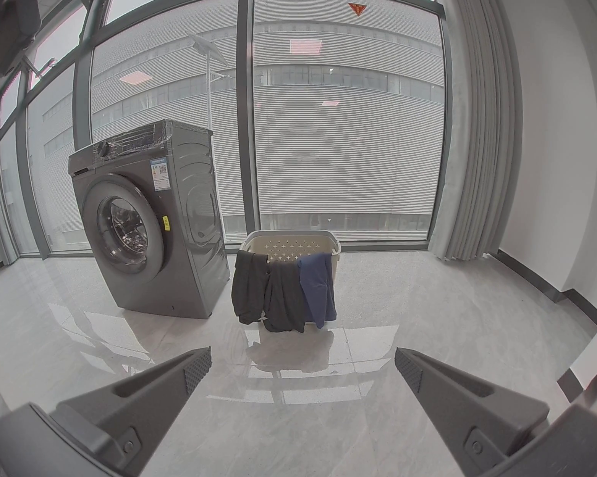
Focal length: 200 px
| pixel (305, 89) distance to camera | 115.5cm |
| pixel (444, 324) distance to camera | 75.6cm |
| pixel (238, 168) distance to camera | 130.2cm |
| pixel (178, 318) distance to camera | 83.5cm |
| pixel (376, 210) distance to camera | 148.6cm |
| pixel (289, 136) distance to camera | 127.1cm |
